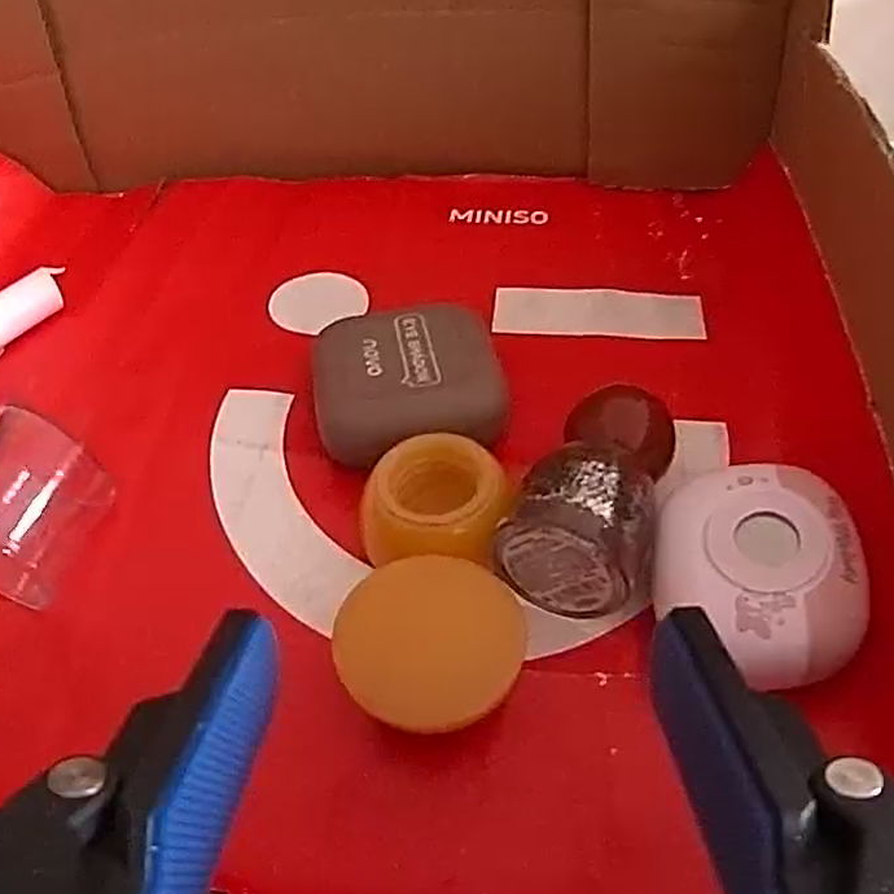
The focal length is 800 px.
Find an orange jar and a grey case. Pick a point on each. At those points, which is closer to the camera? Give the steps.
Orange jar: pixel (437, 515), depth ≈ 17.3 cm
Grey case: pixel (411, 385), depth ≈ 19.5 cm
Comparison: 17.3 < 19.5
Answer: orange jar
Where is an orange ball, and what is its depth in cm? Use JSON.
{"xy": [430, 644], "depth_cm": 14.7}
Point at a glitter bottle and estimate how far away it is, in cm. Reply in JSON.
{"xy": [583, 540], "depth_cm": 15.2}
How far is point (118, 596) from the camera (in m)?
0.17
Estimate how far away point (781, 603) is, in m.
0.14
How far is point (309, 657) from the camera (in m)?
0.17
